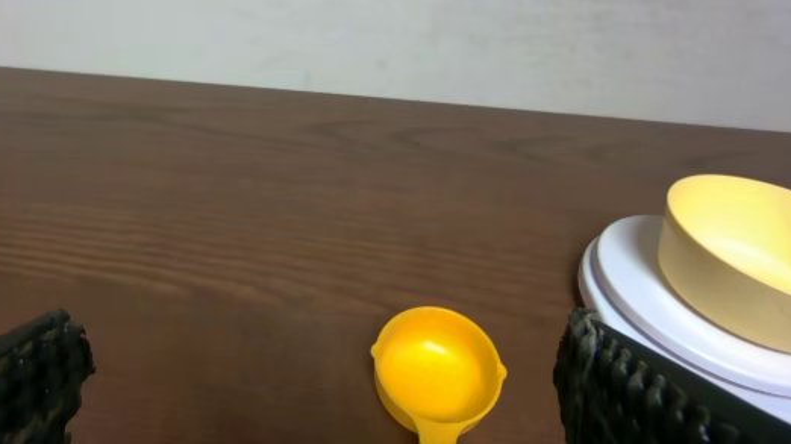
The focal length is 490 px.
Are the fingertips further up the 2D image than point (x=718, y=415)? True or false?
True.
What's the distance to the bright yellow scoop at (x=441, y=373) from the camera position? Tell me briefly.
Approximately 27.0 centimeters.
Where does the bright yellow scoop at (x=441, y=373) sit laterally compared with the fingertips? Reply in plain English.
Roughly 6.4 centimeters to the right for the bright yellow scoop at (x=441, y=373).
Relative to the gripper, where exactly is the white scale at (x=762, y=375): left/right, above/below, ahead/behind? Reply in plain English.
22.3 centimeters to the right, 13.1 centimeters down and 10.8 centimeters forward, relative to the hand.
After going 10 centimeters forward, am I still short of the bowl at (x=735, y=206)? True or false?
True
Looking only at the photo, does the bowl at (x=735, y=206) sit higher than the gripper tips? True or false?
True.
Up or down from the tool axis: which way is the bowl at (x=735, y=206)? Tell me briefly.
It's down in the gripper's frame.
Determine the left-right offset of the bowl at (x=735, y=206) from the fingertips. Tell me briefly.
26.6 centimeters to the right, more or less.
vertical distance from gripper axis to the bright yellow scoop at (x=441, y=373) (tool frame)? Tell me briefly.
14.7 centimeters down in the wrist view.
